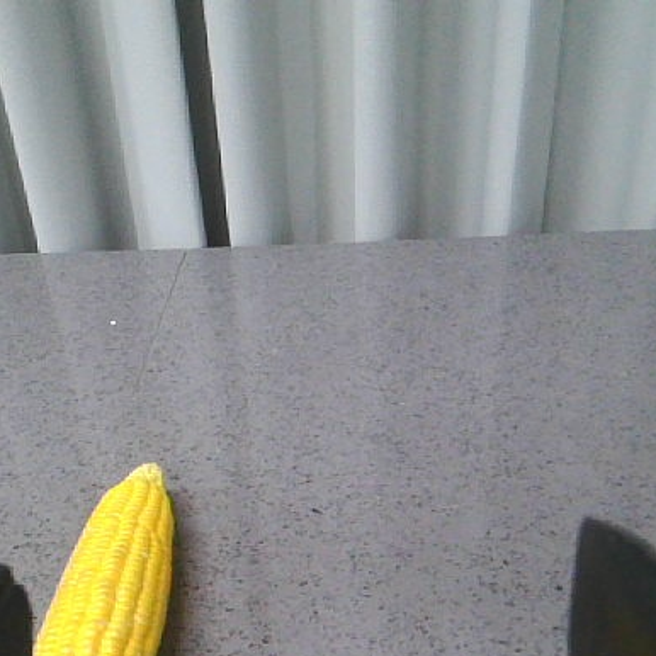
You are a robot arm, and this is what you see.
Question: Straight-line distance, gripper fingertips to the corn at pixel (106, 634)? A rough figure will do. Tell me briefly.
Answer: Roughly 22 centimetres.

